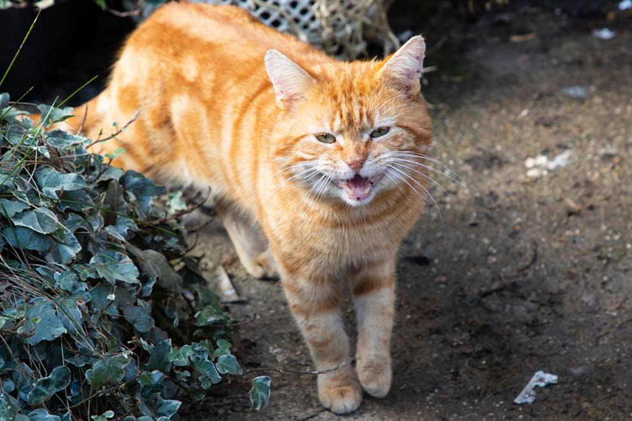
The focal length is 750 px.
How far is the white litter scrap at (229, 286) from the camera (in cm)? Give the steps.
Edge pixels: (218, 266), (237, 302)
Physical size ≈ 19.5 cm
Apparent size = sqrt((237 - 218)^2 + (302 - 266)^2) = 41 px
Distance from the camera = focal length * physical size / apparent size = 750 * 19.5 / 41 = 356.7 cm
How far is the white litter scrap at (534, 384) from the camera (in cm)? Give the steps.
Edge pixels: (514, 403), (551, 373)
Physical size ≈ 18.9 cm
Apparent size = sqrt((551 - 514)^2 + (403 - 373)^2) = 48 px
Distance from the camera = focal length * physical size / apparent size = 750 * 18.9 / 48 = 295.3 cm
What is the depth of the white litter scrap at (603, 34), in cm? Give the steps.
Edge pixels: (592, 33), (615, 33)
Physical size ≈ 15.4 cm
Apparent size = 615 - 592 = 23 px
Distance from the camera = focal length * physical size / apparent size = 750 * 15.4 / 23 = 502.2 cm
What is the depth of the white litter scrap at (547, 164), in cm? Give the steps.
Edge pixels: (524, 166), (571, 153)
Physical size ≈ 27.1 cm
Apparent size = sqrt((571 - 524)^2 + (166 - 153)^2) = 49 px
Distance from the camera = focal length * physical size / apparent size = 750 * 27.1 / 49 = 414.8 cm
